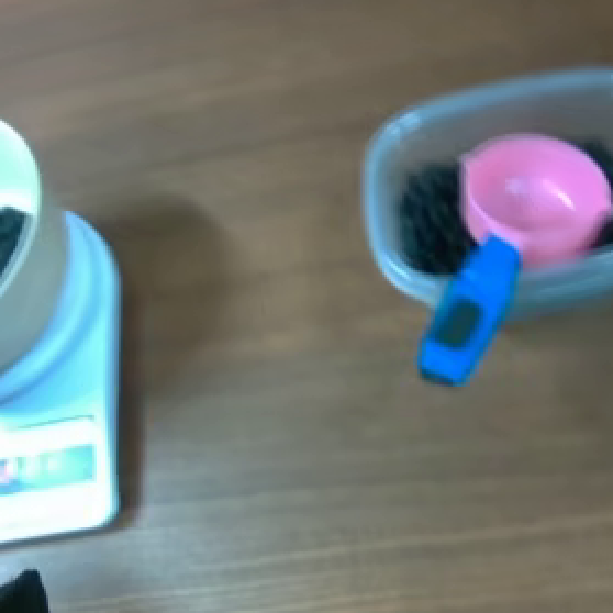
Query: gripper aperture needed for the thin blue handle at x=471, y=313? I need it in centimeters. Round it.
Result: Around 3 centimeters, I'd say.
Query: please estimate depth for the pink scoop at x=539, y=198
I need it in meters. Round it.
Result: Roughly 0.38 meters.
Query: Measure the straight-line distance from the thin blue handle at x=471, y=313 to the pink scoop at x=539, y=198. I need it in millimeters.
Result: Close to 106 millimeters.
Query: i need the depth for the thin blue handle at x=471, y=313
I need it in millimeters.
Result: Maybe 313 millimeters.
